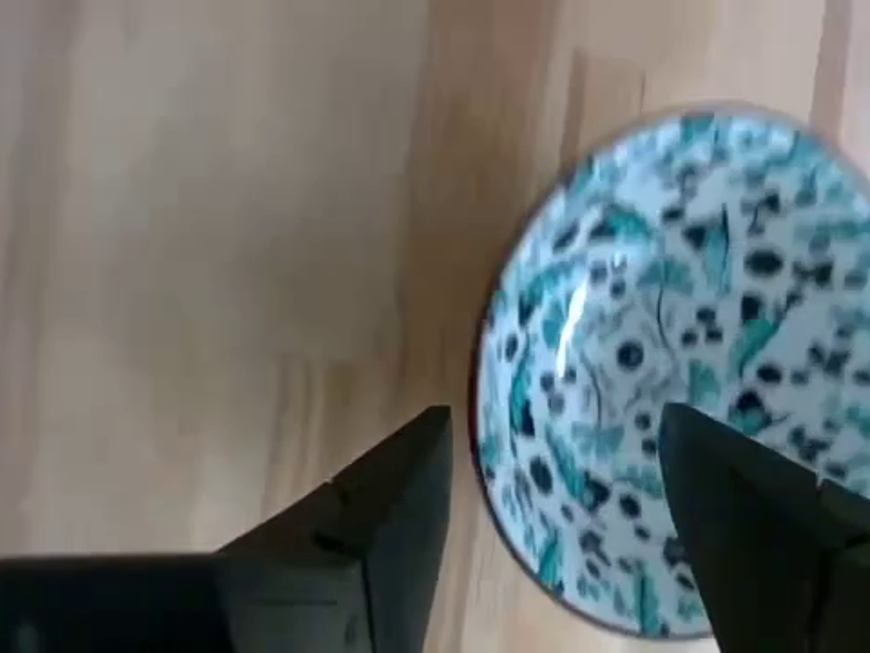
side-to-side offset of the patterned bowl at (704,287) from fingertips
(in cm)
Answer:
right by 5 centimetres
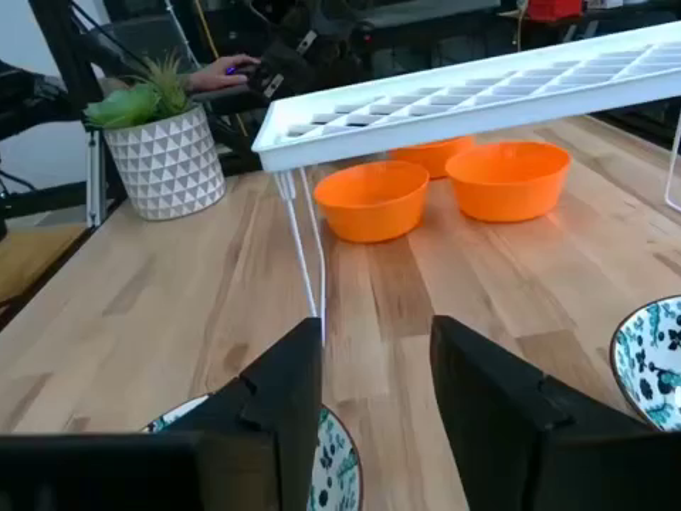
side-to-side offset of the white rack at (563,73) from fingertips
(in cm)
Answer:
right by 15 centimetres
